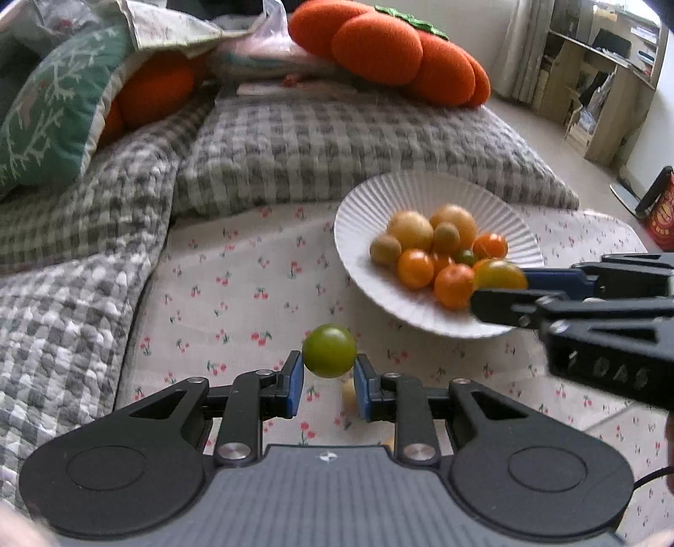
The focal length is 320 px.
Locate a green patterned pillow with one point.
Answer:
[54,118]

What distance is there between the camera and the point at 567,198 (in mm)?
381

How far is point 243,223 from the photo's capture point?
34.1cm

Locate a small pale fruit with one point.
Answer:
(349,394)

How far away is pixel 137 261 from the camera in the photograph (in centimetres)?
26.8

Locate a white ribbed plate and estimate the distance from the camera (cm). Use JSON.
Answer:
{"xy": [378, 201], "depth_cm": 32.1}

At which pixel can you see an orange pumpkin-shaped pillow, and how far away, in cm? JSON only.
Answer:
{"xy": [391, 54], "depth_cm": 32.9}

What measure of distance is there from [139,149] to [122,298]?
0.211 meters

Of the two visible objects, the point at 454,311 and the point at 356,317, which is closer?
the point at 454,311

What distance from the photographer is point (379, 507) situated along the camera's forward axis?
4.4 cm

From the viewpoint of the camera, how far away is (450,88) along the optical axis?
369mm

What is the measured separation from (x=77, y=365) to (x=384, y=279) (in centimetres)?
27.5

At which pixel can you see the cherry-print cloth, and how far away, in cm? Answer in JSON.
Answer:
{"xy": [235, 294], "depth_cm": 28.9}

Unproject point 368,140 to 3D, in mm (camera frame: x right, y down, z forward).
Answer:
(49, -176, 345)

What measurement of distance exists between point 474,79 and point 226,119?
1.235 ft

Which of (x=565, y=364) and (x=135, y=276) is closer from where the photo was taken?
(x=565, y=364)

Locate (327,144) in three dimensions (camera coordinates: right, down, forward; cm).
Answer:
(0.0, -16.6, 33.8)

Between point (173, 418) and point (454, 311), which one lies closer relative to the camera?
point (173, 418)

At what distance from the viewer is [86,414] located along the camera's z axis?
180 mm

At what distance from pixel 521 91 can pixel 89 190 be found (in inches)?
98.35

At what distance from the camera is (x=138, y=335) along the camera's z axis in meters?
0.259

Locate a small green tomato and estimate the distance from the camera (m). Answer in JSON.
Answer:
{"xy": [329, 350], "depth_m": 0.145}

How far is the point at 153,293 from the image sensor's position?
0.288m
